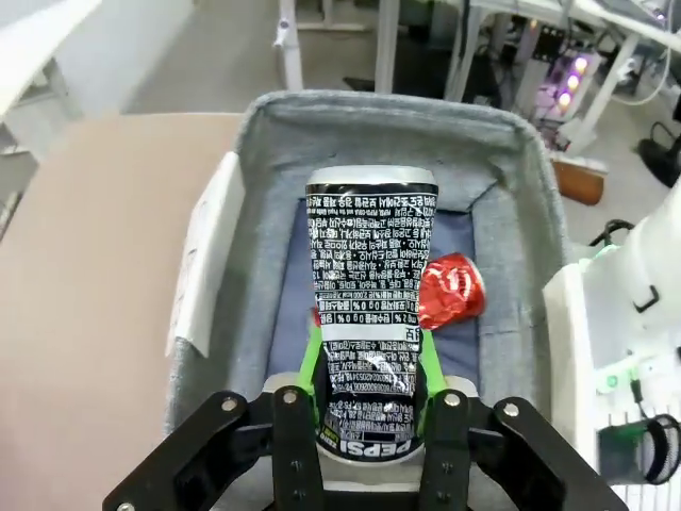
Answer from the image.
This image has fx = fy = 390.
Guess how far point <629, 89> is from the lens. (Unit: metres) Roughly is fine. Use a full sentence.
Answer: The estimated depth of point <629, 89> from the camera is 1.66 metres.
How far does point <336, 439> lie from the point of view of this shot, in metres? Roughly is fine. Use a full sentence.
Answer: Looking through the camera, point <336, 439> is about 0.14 metres away.
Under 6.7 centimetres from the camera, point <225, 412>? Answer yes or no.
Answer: No.
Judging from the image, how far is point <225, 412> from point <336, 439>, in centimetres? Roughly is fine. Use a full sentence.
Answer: The distance of point <225, 412> from point <336, 439> is about 5 centimetres.
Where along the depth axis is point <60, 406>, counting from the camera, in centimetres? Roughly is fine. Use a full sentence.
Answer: Along the camera's viewing axis, point <60, 406> is 26 centimetres out.
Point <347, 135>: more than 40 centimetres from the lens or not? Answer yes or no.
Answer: No.
